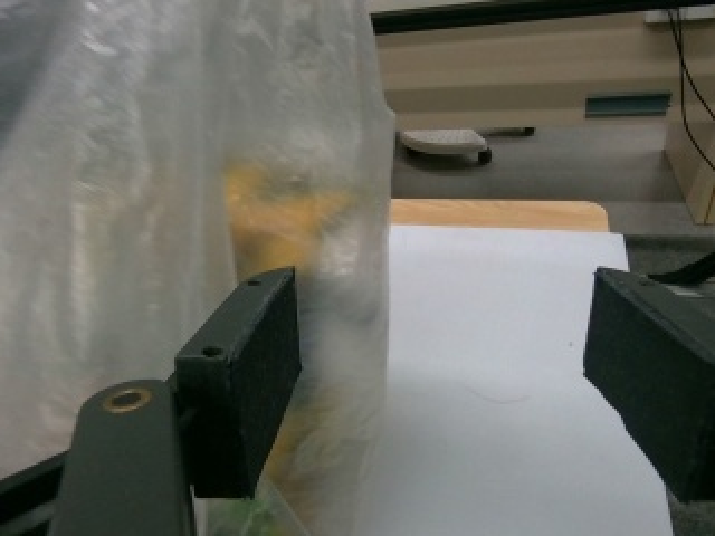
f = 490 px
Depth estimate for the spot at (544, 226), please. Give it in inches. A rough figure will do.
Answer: 19
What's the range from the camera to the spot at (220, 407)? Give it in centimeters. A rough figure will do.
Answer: 7
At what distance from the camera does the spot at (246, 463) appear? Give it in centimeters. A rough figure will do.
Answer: 7
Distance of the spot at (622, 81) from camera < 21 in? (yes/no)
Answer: no
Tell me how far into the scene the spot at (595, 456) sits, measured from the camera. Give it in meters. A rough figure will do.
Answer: 0.26
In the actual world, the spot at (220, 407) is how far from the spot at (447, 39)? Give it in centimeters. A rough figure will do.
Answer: 146
